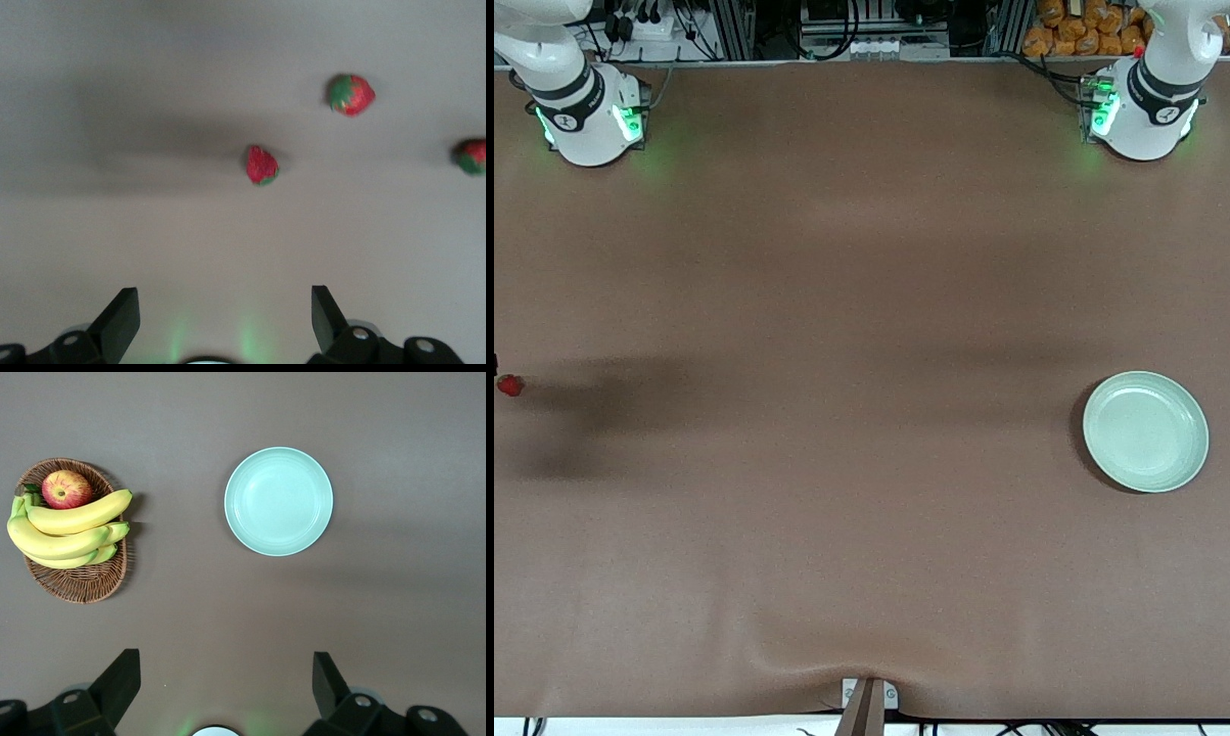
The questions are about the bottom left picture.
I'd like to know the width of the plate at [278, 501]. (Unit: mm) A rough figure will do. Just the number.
200
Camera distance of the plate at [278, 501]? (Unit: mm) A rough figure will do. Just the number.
560
